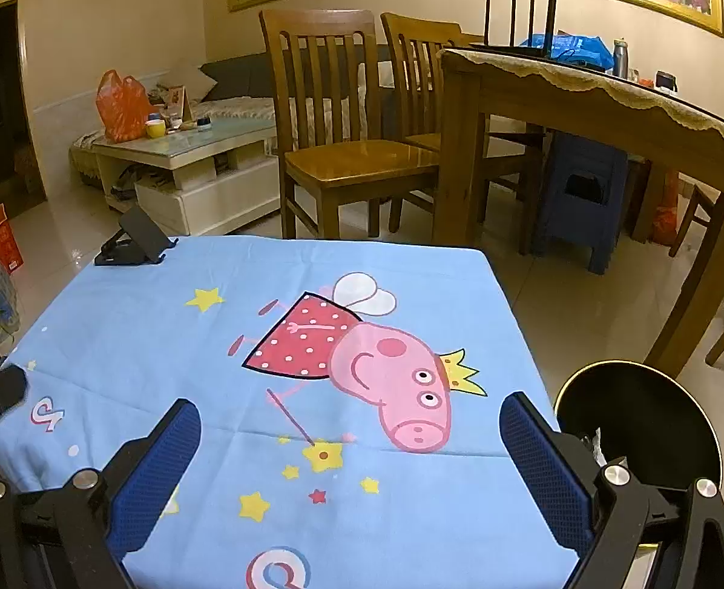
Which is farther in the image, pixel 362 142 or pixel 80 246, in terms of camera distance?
pixel 80 246

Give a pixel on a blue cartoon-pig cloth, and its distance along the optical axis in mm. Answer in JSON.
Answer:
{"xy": [283, 386], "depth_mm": 325}

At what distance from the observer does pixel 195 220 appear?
139.8 centimetres

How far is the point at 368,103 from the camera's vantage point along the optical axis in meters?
1.234

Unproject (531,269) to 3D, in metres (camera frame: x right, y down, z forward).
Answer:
(0.681, -0.097, 1.385)

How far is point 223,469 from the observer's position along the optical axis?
0.252 m

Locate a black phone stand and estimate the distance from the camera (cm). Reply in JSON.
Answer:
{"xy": [134, 246], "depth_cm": 53.1}

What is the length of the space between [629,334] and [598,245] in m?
0.420

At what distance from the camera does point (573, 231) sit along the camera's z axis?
52.40 inches

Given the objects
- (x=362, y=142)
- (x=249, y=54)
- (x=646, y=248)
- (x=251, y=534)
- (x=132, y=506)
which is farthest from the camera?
(x=249, y=54)

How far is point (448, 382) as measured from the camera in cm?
33.4

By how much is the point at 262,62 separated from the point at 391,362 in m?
3.184

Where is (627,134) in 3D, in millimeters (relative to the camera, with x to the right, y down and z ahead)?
(569, -338, 590)

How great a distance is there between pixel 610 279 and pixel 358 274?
1387 millimetres

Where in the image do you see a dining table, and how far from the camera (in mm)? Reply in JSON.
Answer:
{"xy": [603, 103], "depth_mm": 587}

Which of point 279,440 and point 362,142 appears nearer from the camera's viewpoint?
point 279,440

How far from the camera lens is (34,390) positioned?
292 mm

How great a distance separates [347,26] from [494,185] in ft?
4.447

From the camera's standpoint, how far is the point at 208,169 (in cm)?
140.4

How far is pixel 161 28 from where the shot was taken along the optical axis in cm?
259.2
